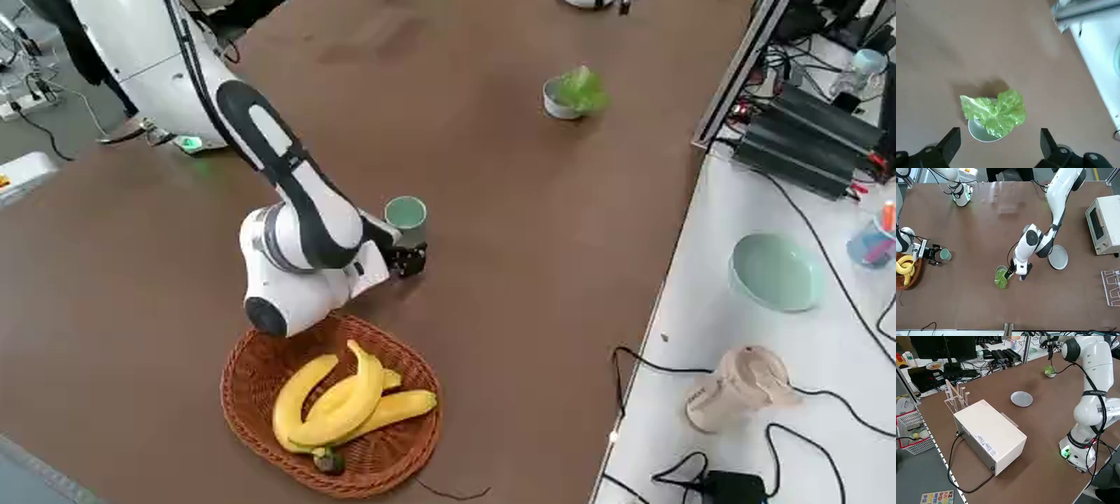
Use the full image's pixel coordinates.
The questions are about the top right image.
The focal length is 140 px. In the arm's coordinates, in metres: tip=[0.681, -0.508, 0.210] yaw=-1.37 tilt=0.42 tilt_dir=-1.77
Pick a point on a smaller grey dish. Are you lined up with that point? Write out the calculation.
Smaller grey dish: pixel (981, 132)
Where the gripper would land: (975, 84)
Gap right in the picture ≈ 0.003 m
Gap up in the picture ≈ -0.128 m
Picture right, in the arm's axes = (cos(yaw), sin(yaw)) = (cos(-1.37), sin(-1.37)) = (0.199, -0.980)
Picture up, in the arm's axes = (-sin(yaw), cos(yaw)) = (0.980, 0.199)
Move = gap right × picture right + gap up × picture up = 0.003 × (0.199, -0.980) + (-0.128) × (0.980, 0.199) = (-0.125, -0.028) m
Goal = tip + move = (0.681, -0.508) + (-0.125, -0.028) = (0.556, -0.536) m
Distance to move = √((-0.125)² + (-0.028)²) = 0.128 m
Lined up (within 0.02 m)? 0.128 ≥ 0.02, so no
